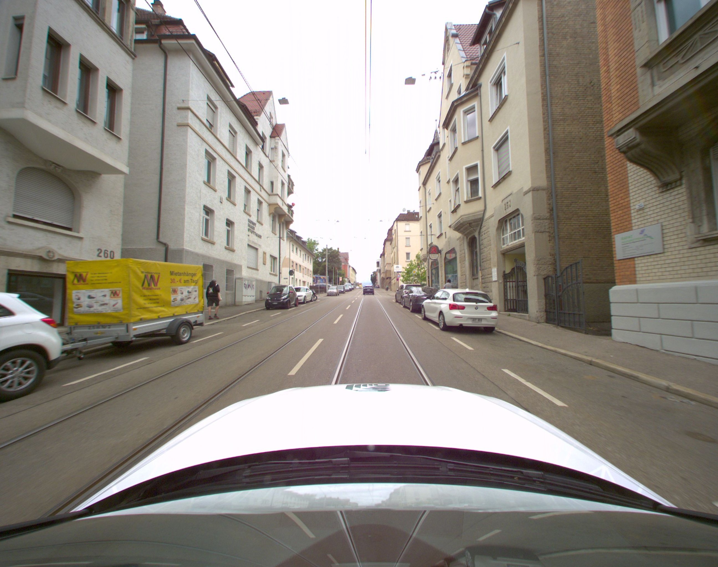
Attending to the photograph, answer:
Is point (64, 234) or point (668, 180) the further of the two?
point (64, 234)

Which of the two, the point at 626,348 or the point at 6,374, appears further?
the point at 626,348

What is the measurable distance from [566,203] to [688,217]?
5178 mm

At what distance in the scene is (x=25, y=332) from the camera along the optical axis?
12.8 feet

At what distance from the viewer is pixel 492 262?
42.6 ft

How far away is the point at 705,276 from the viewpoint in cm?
482

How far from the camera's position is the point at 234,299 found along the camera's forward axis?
58.9ft

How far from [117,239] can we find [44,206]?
2.06 metres

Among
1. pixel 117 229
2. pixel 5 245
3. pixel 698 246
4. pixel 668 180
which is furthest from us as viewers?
pixel 117 229

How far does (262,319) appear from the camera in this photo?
11.7 m

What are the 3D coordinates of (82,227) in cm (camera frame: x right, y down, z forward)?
(-888, -168, 848)

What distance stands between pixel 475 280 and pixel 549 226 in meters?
6.36

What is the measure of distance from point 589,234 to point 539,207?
202 cm

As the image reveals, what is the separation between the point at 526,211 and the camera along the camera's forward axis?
1014cm

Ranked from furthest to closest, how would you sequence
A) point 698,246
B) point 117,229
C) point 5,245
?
1. point 117,229
2. point 5,245
3. point 698,246

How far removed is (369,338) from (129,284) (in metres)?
5.71

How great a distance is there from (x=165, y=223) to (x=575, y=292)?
17.9 metres

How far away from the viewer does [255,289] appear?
2001 cm

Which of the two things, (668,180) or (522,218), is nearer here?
(668,180)

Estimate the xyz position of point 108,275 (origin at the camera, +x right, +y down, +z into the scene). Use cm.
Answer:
(-557, -15, 585)

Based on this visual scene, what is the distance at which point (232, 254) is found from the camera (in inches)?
704

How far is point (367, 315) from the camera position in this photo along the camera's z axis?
13.1 meters

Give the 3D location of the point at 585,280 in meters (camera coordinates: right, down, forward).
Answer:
(7.89, -0.07, 9.57)
